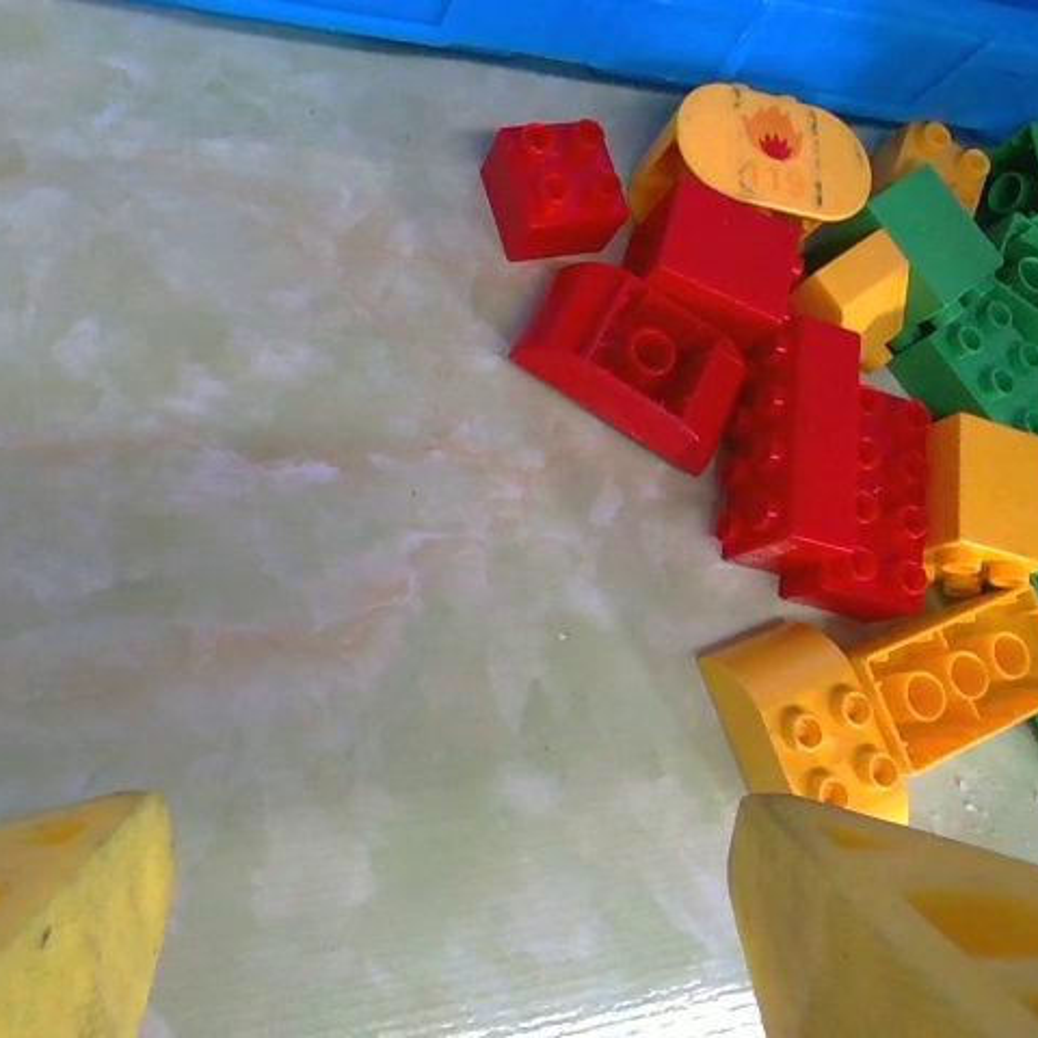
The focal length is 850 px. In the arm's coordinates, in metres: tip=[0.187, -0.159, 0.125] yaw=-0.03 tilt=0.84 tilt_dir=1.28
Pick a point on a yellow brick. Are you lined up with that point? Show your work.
Yellow brick: pixel (857, 293)
Going straight down, the gripper lands at: (319, 779)
Offset right in the picture ≈ 0.138 m
Offset up in the picture ≈ 0.131 m
Picture right, in the arm's axes = (cos(yaw), sin(yaw)) = (cos(-0.03), sin(-0.03)) = (1.000, -0.030)
Picture up, in the arm's axes = (-sin(yaw), cos(yaw)) = (0.030, 1.000)
Move = offset right · picture right + offset up · picture up = 0.138 · (1.000, -0.030) + 0.131 · (0.030, 1.000) = (0.142, 0.127) m
Goal = tip + move = (0.187, -0.159) + (0.142, 0.127) = (0.329, -0.032) m
Distance to move = √(0.142² + 0.127²) = 0.191 m
Lined up (within 0.02 m)? 0.191 ≥ 0.02, so no
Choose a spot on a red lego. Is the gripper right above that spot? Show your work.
Red lego: pixel (554, 189)
Going straight down, the gripper lands at: (319, 779)
Offset right in the picture ≈ 0.052 m
Offset up in the picture ≈ 0.155 m
Picture right, in the arm's axes = (cos(yaw), sin(yaw)) = (cos(-0.03), sin(-0.03)) = (1.000, -0.030)
Picture up, in the arm's axes = (-sin(yaw), cos(yaw)) = (0.030, 1.000)
Move = offset right · picture right + offset up · picture up = 0.052 · (1.000, -0.030) + 0.155 · (0.030, 1.000) = (0.057, 0.153) m
Goal = tip + move = (0.187, -0.159) + (0.057, 0.153) = (0.244, -0.006) m
Distance to move = √(0.057² + 0.153²) = 0.163 m
Lined up (within 0.02 m)? 0.163 ≥ 0.02, so no
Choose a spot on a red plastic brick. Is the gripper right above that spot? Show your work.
Red plastic brick: pixel (641, 362)
Going straight down, the gripper lands at: (319, 779)
Offset right in the picture ≈ 0.080 m
Offset up in the picture ≈ 0.109 m
Picture right, in the arm's axes = (cos(yaw), sin(yaw)) = (cos(-0.03), sin(-0.03)) = (1.000, -0.030)
Picture up, in the arm's axes = (-sin(yaw), cos(yaw)) = (0.030, 1.000)
Move = offset right · picture right + offset up · picture up = 0.080 · (1.000, -0.030) + 0.109 · (0.030, 1.000) = (0.083, 0.107) m
Goal = tip + move = (0.187, -0.159) + (0.083, 0.107) = (0.270, -0.052) m
Distance to move = √(0.083² + 0.107²) = 0.135 m
Lined up (within 0.02 m)? 0.135 ≥ 0.02, so no
